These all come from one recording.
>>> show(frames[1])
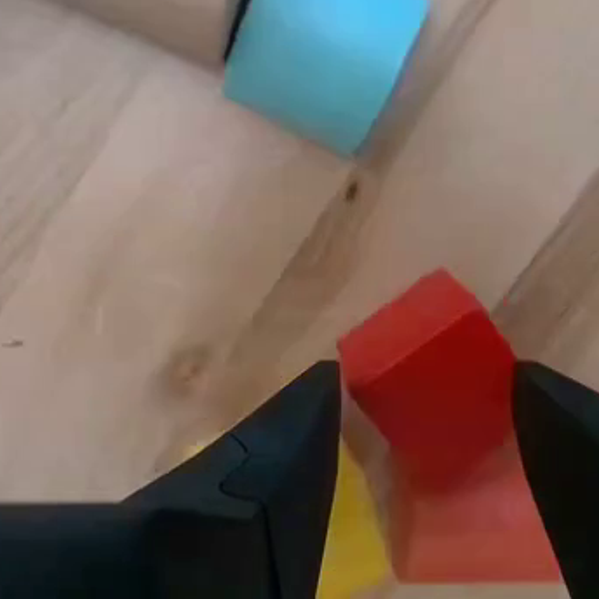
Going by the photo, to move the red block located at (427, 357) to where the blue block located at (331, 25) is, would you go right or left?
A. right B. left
B
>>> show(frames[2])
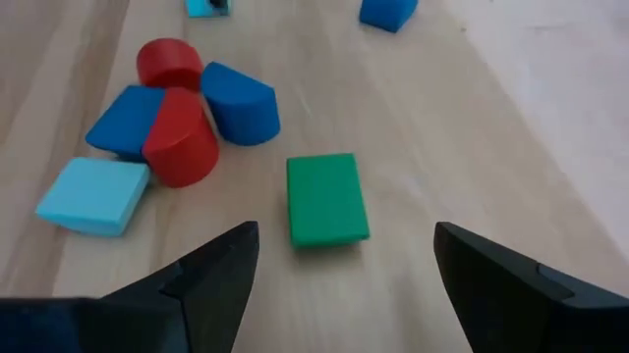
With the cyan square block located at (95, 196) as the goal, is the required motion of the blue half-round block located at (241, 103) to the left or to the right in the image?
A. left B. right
A
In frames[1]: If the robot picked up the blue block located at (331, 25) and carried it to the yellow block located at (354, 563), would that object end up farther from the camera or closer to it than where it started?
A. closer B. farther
B
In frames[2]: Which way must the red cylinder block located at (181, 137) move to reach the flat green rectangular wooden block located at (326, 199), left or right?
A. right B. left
A
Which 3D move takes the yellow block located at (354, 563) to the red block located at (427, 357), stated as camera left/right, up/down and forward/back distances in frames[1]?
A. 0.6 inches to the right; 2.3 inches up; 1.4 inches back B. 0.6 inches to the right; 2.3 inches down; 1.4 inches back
A
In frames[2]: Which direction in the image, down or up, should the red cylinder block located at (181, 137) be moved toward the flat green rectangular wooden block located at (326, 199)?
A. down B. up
A
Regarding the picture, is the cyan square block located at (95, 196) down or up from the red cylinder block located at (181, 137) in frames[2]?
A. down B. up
A
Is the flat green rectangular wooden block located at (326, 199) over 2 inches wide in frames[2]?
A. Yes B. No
B
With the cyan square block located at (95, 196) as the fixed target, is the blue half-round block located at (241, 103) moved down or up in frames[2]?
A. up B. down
B
